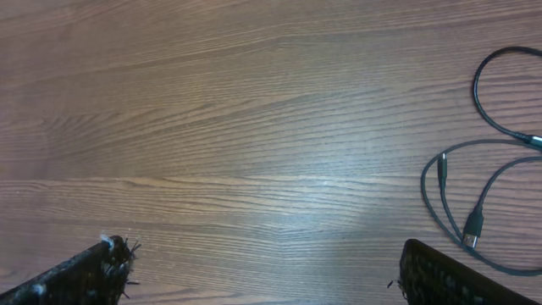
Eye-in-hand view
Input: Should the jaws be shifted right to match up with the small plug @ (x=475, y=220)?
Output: yes
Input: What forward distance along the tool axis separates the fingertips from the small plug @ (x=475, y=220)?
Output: Around 0.188 m forward.
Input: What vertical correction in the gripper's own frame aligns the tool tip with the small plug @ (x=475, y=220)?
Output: It's 0.137 m down.
